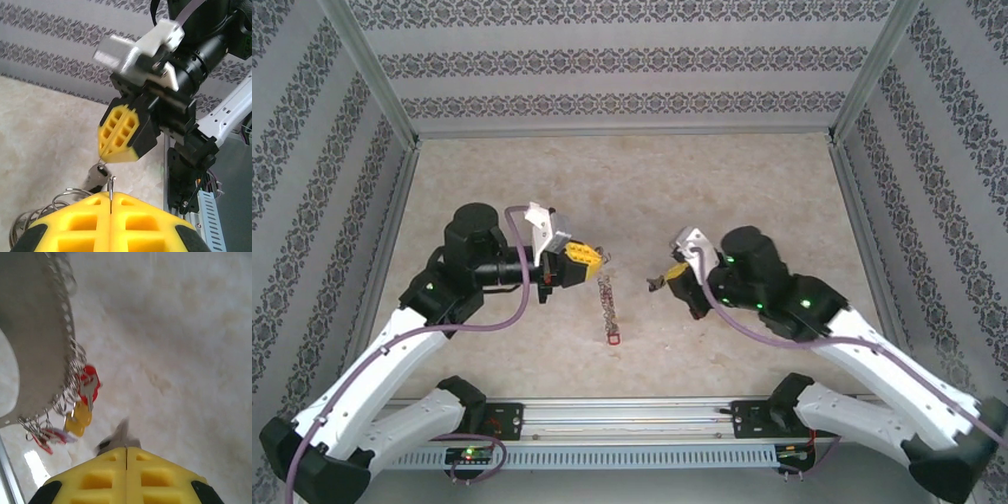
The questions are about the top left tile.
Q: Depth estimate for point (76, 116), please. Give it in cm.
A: 65.6cm
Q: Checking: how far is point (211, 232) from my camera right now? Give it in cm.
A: 44.9cm
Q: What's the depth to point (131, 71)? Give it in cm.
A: 16.6cm
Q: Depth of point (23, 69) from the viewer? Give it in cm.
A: 80.0cm
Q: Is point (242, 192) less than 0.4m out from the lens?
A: no
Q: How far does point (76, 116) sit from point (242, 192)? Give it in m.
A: 0.518m
